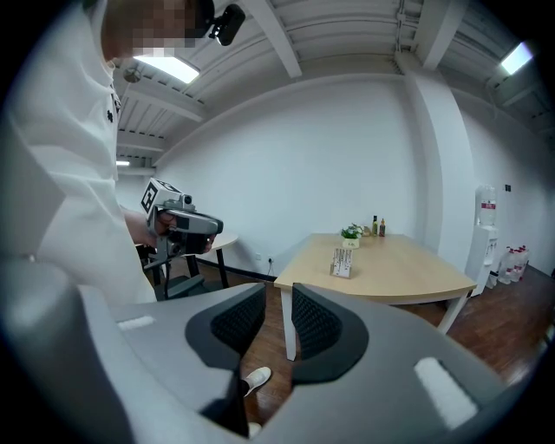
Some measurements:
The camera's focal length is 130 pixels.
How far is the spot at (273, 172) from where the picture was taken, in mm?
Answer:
I'd estimate 1507 millimetres.
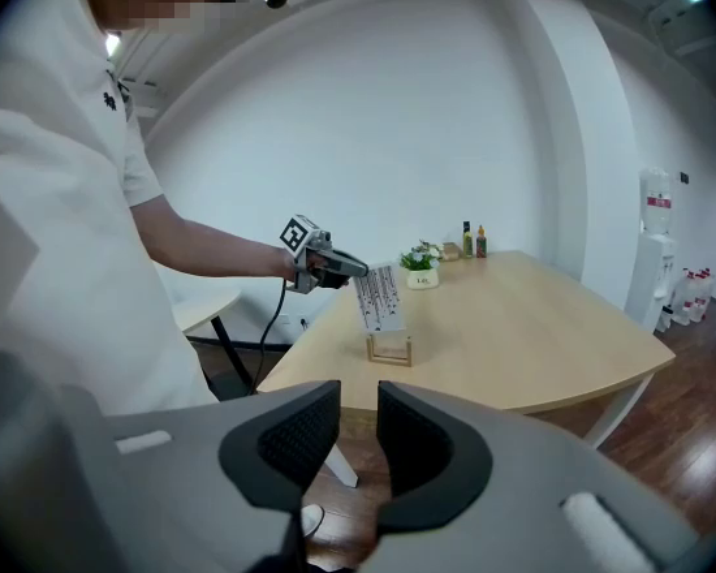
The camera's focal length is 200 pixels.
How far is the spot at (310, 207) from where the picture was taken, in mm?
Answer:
I'd estimate 1169 millimetres.
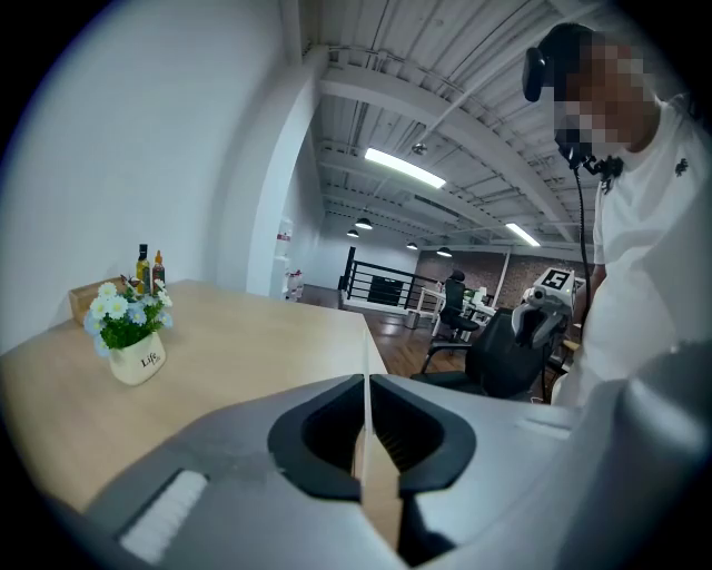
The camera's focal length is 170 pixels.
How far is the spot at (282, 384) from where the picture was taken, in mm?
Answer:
I'd estimate 294 millimetres.
